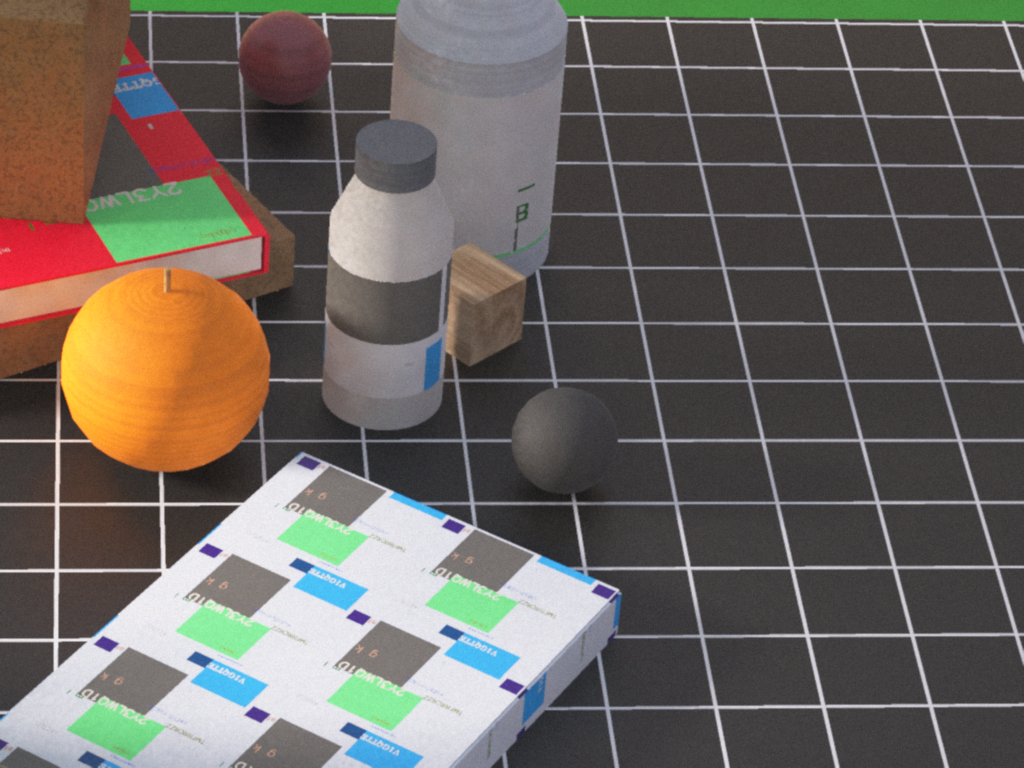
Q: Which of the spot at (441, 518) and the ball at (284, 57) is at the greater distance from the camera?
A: The ball at (284, 57)
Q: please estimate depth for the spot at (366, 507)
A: About 1.41 metres
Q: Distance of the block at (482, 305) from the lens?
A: About 1.50 metres
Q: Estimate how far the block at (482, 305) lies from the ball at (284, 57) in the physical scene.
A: About 0.19 metres
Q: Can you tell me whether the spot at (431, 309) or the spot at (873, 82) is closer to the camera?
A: The spot at (431, 309)
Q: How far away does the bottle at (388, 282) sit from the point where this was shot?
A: About 1.44 metres
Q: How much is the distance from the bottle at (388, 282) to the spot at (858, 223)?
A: About 0.26 metres
